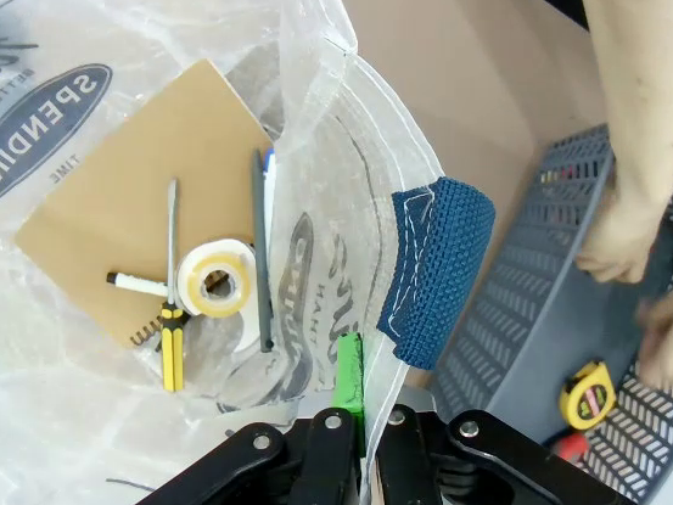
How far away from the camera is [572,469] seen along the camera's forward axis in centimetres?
7.7

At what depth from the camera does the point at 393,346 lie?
106 millimetres

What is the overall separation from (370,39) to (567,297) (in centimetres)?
27.8

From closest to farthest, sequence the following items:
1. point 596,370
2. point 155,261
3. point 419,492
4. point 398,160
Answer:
1. point 419,492
2. point 398,160
3. point 155,261
4. point 596,370

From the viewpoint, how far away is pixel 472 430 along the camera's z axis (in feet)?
0.31

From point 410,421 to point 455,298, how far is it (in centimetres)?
3.1

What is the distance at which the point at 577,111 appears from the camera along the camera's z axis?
35.2cm

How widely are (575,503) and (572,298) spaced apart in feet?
1.06

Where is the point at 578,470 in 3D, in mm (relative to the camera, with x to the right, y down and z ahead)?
(52, 46, 77)

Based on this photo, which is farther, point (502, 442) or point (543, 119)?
point (543, 119)

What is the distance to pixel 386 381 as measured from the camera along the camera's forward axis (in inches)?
4.05

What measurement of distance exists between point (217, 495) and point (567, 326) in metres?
0.35

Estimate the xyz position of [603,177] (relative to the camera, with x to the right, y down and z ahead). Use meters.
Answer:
(0.160, -0.046, 0.231)

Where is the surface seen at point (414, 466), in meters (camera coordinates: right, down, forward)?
(0.017, 0.045, 0.085)

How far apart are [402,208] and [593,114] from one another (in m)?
0.35

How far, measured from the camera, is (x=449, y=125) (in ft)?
1.17

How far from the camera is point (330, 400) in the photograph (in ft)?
0.37

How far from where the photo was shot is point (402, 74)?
355 millimetres

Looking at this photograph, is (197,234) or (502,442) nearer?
(502,442)

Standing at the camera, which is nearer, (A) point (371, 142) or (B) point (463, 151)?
(A) point (371, 142)

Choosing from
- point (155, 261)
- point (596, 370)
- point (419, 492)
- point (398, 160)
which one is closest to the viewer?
point (419, 492)

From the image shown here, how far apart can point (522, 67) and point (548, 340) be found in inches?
9.48

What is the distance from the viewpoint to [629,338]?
351 mm
